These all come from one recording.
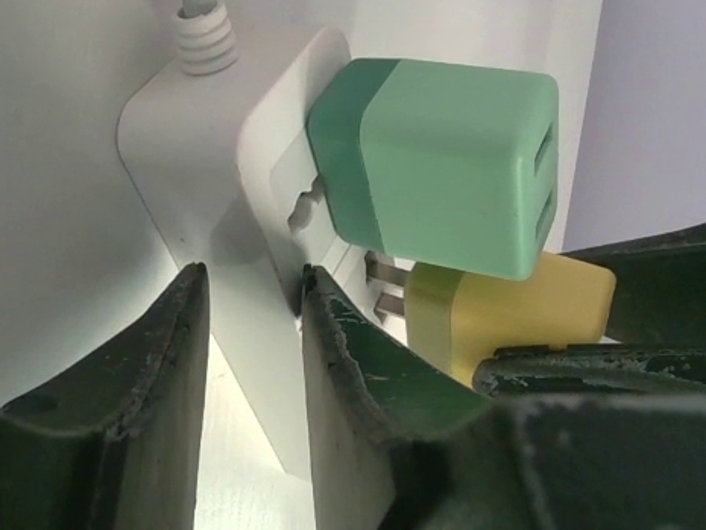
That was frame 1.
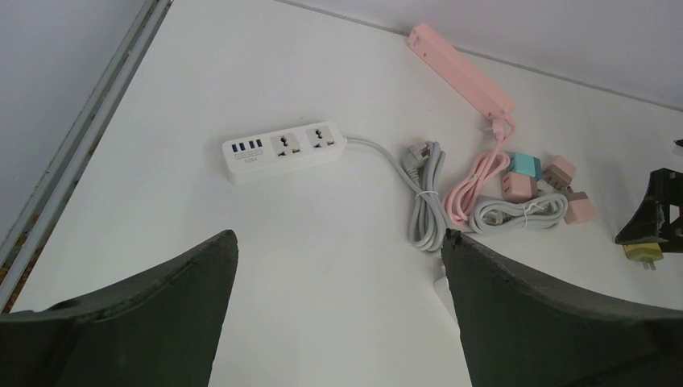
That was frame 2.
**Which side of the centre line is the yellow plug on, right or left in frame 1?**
right

